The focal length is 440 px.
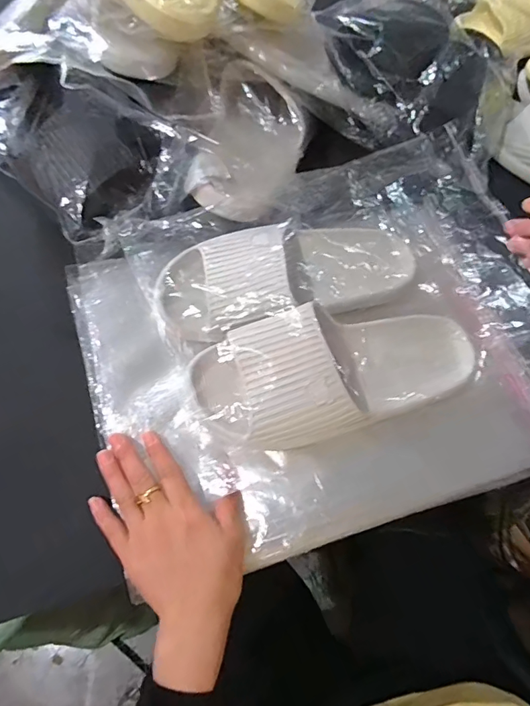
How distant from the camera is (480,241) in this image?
0.44 metres

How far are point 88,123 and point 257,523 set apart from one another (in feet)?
1.35

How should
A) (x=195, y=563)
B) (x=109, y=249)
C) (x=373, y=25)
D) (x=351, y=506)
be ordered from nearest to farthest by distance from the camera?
1. (x=195, y=563)
2. (x=351, y=506)
3. (x=109, y=249)
4. (x=373, y=25)

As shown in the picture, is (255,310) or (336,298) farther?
(336,298)

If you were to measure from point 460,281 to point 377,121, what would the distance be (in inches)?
8.76

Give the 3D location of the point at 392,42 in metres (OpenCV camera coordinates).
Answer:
(0.144, -0.347, 0.492)

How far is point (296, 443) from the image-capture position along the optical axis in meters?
0.36

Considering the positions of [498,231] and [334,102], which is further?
[334,102]

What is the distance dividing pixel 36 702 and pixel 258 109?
1.20 meters

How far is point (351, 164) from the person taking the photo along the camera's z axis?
462 mm

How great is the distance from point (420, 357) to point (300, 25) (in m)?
0.35

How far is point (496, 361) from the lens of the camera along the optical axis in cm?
39.9

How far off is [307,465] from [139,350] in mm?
186

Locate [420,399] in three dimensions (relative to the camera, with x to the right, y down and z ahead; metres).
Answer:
(0.136, 0.041, 0.379)

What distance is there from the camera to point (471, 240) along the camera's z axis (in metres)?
0.44

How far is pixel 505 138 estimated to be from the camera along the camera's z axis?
1.816 feet

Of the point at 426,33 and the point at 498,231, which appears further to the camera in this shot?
the point at 426,33

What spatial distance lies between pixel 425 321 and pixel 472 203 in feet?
0.50

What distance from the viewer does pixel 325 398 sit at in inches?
13.65

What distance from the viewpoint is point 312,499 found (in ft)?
1.19

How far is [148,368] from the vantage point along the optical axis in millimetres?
411

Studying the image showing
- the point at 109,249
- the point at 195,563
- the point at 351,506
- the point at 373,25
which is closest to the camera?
the point at 195,563

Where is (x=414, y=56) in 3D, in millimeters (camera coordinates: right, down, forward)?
(170, -335, 497)
